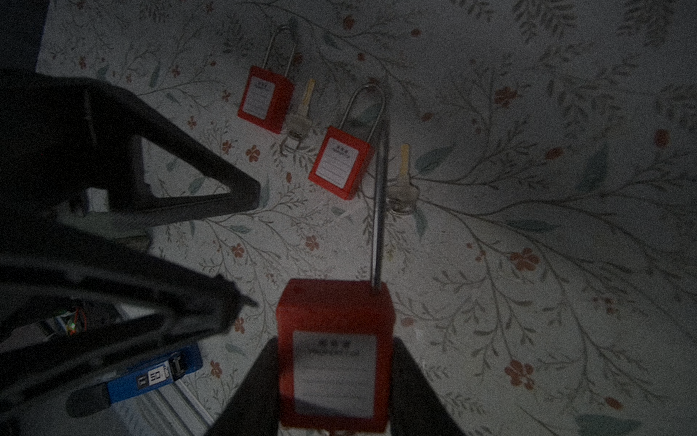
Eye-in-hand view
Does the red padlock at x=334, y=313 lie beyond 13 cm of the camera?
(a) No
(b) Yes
(a)
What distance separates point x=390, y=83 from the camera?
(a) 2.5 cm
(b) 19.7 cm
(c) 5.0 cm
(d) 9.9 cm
(b)
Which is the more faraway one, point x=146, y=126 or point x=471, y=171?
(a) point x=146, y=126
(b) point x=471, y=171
(b)
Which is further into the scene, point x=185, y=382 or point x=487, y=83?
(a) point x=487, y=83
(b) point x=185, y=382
(b)
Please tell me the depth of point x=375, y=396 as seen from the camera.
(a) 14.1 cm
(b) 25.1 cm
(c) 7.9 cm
(c)
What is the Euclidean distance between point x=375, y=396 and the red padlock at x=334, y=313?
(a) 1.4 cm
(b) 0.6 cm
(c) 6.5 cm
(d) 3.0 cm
(d)
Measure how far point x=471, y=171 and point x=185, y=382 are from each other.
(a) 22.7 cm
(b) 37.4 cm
(b)
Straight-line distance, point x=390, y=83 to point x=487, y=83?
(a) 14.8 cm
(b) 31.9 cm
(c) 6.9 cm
(c)
